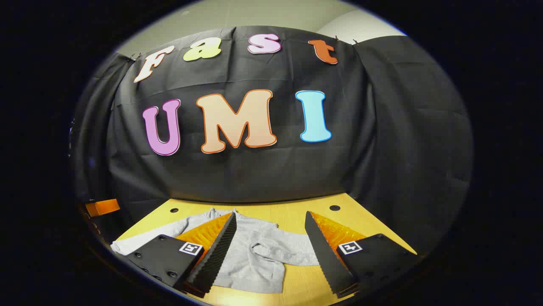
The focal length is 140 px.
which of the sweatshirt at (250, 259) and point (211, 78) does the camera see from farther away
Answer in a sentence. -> Point (211, 78) is more distant.
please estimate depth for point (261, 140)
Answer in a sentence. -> I'd estimate 649 mm.
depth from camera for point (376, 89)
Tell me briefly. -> Roughly 642 mm.
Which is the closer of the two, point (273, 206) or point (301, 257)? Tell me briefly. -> Point (301, 257), by the look of it.
